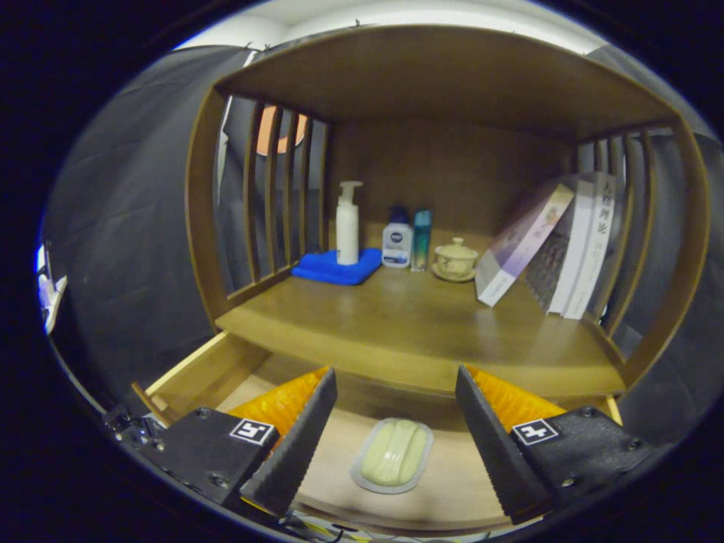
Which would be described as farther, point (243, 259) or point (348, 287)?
point (243, 259)

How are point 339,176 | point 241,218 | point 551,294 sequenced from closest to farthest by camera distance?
point 551,294 < point 339,176 < point 241,218

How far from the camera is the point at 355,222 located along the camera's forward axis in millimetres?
461

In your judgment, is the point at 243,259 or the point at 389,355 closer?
the point at 389,355

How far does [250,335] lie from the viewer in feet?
0.88

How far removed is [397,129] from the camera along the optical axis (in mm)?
418

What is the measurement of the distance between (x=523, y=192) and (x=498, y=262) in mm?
195

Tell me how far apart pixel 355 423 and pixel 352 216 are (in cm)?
39.7

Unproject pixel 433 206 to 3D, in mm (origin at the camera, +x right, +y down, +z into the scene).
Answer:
(140, -152, 457)

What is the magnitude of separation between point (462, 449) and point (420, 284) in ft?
1.03

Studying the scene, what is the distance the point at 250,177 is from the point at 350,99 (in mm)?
222

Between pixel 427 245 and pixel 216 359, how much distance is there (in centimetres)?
44.1

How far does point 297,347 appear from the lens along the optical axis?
0.25 metres

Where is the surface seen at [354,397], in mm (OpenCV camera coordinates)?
(-17, 200, 297)

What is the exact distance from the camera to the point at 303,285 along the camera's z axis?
415mm

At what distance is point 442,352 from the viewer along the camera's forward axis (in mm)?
239

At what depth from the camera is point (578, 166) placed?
0.28 meters

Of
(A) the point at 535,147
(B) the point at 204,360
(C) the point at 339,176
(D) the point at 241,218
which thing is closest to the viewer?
(B) the point at 204,360

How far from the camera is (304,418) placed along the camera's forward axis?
8.8 cm

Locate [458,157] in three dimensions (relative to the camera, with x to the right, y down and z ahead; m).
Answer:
(0.178, -0.261, 0.399)

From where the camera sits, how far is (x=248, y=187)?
31.5 centimetres

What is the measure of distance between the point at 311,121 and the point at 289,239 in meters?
0.28
